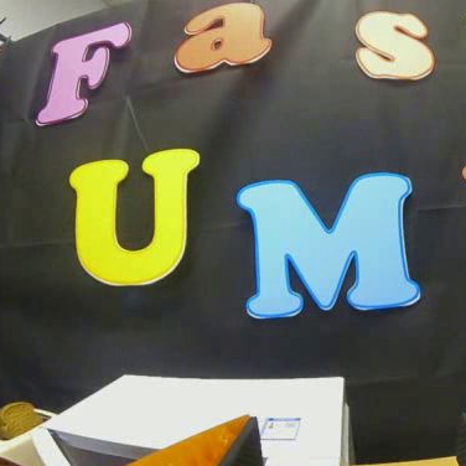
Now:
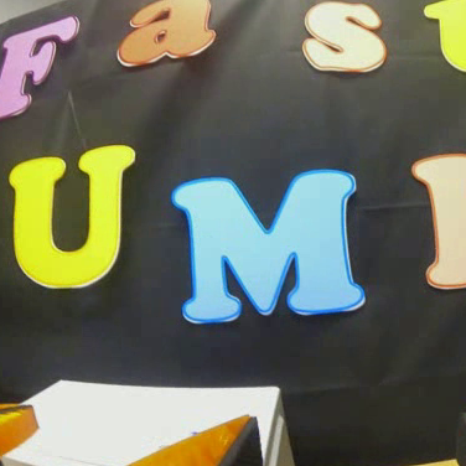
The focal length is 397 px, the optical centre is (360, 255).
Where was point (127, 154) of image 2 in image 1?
[191, 157]
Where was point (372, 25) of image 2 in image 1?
[419, 34]
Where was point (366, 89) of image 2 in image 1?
[417, 96]
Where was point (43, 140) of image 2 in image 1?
[104, 143]
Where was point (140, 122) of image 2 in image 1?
[201, 126]
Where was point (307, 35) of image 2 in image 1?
[359, 44]
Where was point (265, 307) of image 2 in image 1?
[326, 303]
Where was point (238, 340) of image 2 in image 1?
[299, 334]
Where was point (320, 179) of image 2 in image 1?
[378, 181]
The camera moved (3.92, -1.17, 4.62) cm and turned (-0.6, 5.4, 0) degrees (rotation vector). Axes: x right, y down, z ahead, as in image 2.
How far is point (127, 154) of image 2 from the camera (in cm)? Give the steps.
Same point in image 1: (191, 157)
Lens distortion: too large to triangulate
Depth ≈ 66.4 cm
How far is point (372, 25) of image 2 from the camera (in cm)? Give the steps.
Same point in image 1: (419, 34)
Lens distortion: too large to triangulate
Depth ≈ 75.4 cm
